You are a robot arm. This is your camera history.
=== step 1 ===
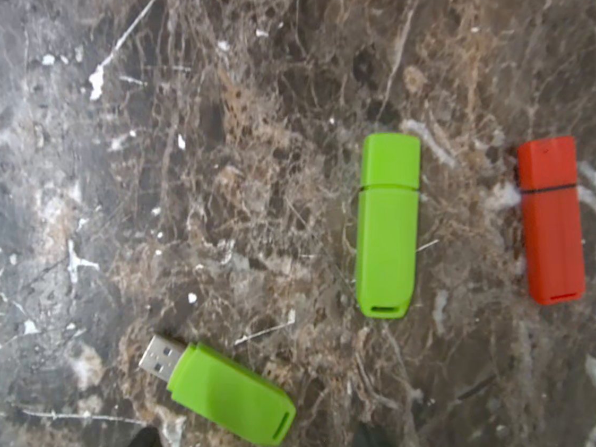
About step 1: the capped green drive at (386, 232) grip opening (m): 0.02
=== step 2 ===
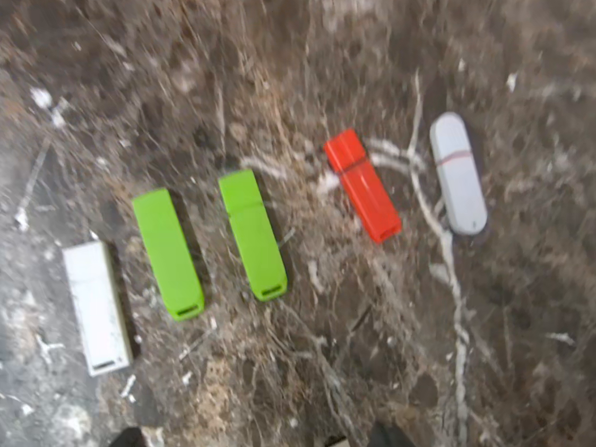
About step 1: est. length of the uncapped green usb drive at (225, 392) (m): 0.06
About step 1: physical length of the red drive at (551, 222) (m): 0.05
